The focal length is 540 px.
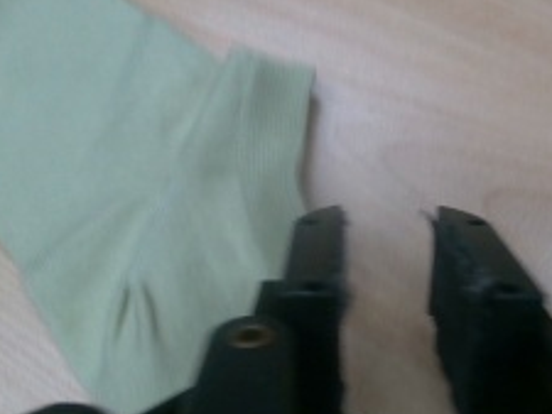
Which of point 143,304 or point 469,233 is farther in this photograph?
point 143,304

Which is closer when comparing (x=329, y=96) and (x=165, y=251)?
(x=165, y=251)

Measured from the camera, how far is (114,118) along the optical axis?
157mm

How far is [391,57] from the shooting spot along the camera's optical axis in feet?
0.508

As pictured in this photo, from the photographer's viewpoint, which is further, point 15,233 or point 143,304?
point 15,233

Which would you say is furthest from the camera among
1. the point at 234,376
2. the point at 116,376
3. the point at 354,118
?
the point at 354,118

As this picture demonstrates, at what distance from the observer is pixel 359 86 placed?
0.153 m

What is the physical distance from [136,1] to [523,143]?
0.128 m

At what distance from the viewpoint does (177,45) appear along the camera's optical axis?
6.53 inches

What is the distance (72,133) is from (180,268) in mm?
62

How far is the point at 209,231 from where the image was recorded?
0.408ft

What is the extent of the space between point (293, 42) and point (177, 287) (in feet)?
0.276

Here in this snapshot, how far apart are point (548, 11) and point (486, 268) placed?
11.4 cm

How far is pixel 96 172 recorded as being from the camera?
0.152 m

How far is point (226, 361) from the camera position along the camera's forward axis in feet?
0.216

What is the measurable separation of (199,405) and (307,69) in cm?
11.6

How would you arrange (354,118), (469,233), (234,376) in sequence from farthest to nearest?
(354,118) → (469,233) → (234,376)

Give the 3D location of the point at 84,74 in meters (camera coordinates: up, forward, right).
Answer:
(0.039, 0.166, -0.056)

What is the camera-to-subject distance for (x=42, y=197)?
0.499 feet

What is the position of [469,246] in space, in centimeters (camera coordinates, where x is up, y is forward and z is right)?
(-0.6, 8.3, 3.1)

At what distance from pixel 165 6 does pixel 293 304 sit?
133 millimetres

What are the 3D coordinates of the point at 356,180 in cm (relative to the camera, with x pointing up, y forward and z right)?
(0.7, 14.1, 2.2)

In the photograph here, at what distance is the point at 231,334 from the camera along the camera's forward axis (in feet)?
0.233
